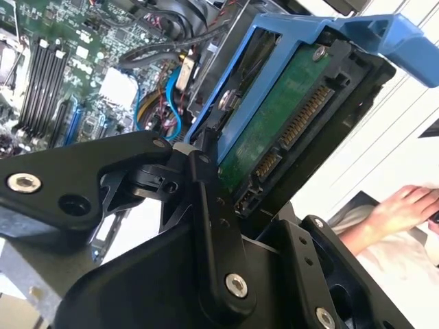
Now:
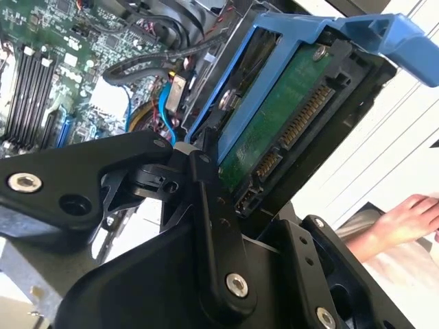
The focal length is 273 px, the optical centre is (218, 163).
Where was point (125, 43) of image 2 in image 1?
[133, 36]
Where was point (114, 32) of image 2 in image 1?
[123, 26]
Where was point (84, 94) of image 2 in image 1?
[94, 85]
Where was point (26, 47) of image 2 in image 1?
[41, 40]
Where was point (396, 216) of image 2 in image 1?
[390, 206]
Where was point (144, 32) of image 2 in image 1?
[151, 26]
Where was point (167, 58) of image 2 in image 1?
[175, 47]
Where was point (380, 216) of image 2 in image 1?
[374, 206]
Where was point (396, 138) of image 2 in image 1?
[387, 127]
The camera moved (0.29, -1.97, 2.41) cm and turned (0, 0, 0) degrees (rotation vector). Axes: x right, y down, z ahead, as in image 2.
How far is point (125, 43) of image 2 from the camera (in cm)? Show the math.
Same point in image 1: (133, 36)
Lens distortion: small
Corrected for the turn = (133, 36) rotated by (0, 0, 0) degrees = (133, 36)
Disparity in x = 133 - 125 = 8 px, too small to triangulate
Depth ≈ 32.8 cm
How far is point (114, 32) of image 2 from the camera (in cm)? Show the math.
Same point in image 1: (123, 26)
Lens distortion: small
Corrected for the turn = (123, 26) rotated by (0, 0, 0) degrees = (123, 26)
Disparity in x = 123 - 114 = 9 px, too small to triangulate
Depth ≈ 32.0 cm
